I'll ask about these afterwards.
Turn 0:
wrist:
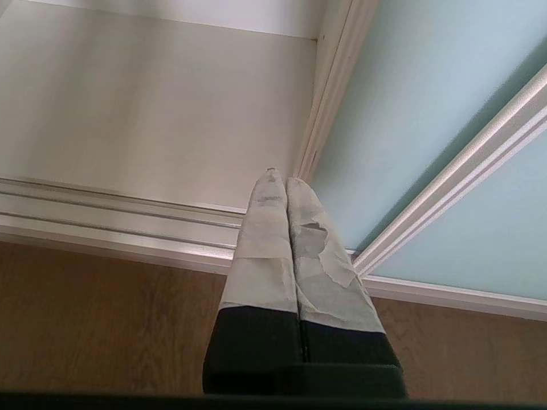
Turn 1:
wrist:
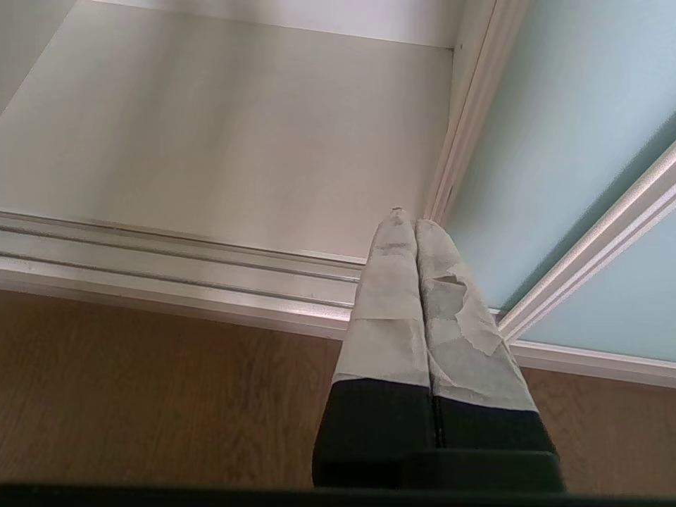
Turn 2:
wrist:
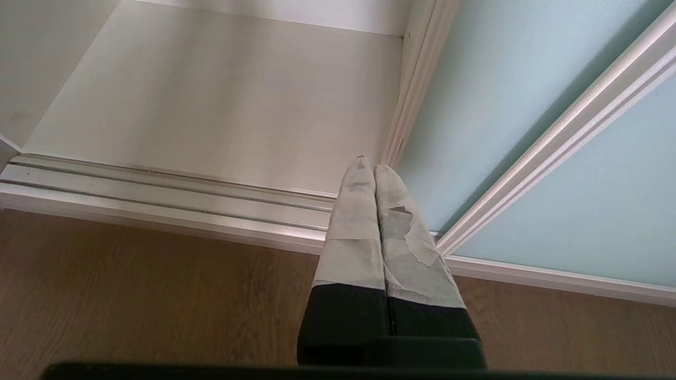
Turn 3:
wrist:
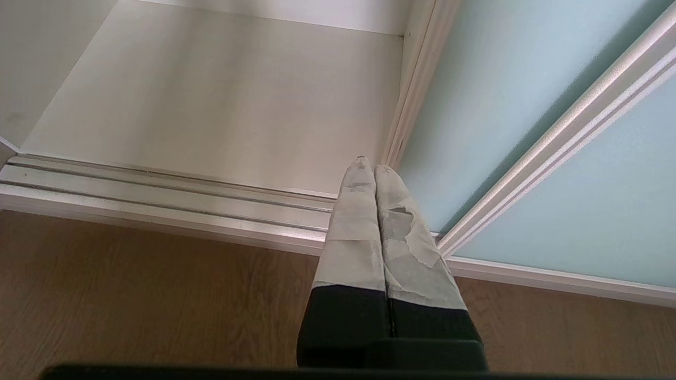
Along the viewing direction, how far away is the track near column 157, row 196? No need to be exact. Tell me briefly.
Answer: Close to 0.65 metres.
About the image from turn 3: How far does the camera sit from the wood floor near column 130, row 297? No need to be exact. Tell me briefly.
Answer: Its depth is about 0.64 metres.
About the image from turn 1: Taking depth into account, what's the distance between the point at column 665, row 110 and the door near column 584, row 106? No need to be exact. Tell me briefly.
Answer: About 0.05 metres, straight-line.
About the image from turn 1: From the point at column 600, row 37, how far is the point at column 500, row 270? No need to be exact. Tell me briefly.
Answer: It comes to 0.30 metres.
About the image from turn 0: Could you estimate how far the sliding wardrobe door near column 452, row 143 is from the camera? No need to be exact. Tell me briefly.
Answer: Somewhere near 0.35 metres.
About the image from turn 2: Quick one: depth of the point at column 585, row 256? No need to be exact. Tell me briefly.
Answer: 0.54 metres or so.
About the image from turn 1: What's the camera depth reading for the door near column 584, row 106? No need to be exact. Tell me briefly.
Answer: About 0.28 metres.
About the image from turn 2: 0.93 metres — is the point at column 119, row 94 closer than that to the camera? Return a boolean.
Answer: True
